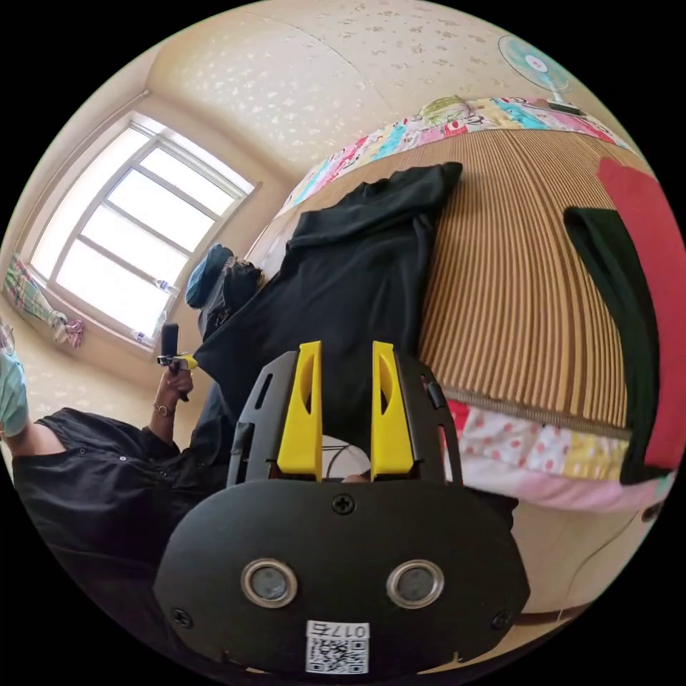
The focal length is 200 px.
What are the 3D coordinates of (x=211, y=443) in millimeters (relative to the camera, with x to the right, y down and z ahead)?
(-374, 267, 465)

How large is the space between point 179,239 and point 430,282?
235.1 cm

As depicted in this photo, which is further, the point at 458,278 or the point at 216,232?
the point at 216,232

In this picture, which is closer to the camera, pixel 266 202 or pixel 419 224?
pixel 419 224

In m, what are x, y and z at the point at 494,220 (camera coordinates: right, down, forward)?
(0.259, -0.219, 0.233)

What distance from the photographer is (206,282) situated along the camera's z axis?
783mm

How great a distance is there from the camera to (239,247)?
5.557 ft

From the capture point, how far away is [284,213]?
121.4cm

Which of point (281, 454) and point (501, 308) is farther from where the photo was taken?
point (501, 308)

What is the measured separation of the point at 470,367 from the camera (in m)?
0.199

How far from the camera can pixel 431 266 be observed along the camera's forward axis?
28.6cm

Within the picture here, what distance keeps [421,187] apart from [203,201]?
240.9 cm

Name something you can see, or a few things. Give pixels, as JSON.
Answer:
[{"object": "dark garment", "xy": [629, 284]}, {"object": "shirt", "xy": [357, 284]}]

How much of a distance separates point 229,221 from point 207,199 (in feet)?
1.618

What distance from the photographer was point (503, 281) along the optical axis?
0.202 metres

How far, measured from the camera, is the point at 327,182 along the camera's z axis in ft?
3.063

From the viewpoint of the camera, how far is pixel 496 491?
0.137 meters

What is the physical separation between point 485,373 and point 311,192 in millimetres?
1383
